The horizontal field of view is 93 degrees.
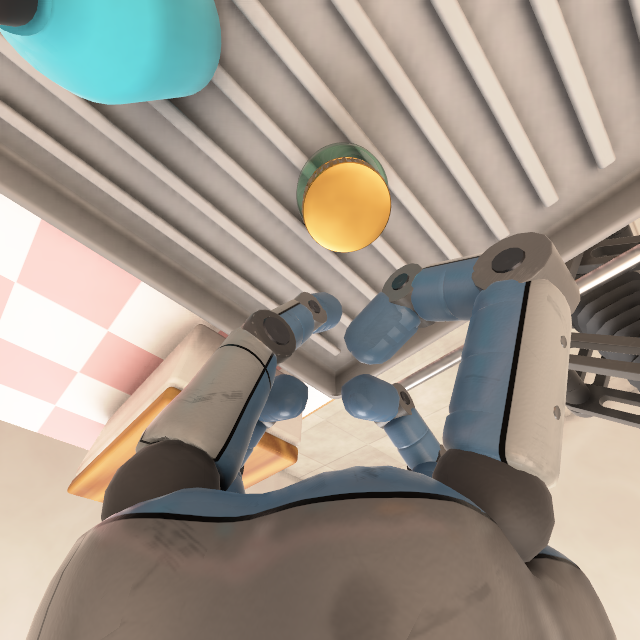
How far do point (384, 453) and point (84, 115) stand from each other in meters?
2.19

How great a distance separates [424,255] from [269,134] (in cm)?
18.4

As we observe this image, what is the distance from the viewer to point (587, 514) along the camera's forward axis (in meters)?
1.48

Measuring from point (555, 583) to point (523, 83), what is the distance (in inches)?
12.03

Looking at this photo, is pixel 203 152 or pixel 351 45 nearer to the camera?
pixel 351 45

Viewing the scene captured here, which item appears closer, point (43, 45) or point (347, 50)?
point (43, 45)

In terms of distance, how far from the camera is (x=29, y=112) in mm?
237

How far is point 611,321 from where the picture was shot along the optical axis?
448 millimetres

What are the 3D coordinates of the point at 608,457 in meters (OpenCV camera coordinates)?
(1.474, 0.702, 1.537)

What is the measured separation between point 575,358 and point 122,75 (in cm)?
55.9

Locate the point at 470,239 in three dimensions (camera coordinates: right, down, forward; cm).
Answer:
(15.1, -8.1, 30.1)

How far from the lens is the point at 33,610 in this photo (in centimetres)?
109.1

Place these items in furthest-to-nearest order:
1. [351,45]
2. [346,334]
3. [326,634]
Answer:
[351,45], [346,334], [326,634]

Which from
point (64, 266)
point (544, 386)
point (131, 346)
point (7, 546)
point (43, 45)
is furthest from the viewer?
point (7, 546)

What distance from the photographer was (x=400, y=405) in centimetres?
11.1

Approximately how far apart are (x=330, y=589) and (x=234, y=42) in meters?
0.29

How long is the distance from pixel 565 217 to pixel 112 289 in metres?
0.48

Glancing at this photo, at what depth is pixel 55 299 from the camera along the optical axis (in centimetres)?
35.4

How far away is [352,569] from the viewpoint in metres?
0.03

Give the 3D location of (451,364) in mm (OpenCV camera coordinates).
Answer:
(153, 52, 349)

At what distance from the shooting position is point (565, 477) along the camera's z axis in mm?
1615

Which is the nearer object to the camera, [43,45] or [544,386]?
[544,386]

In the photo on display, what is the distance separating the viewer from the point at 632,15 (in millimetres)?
197
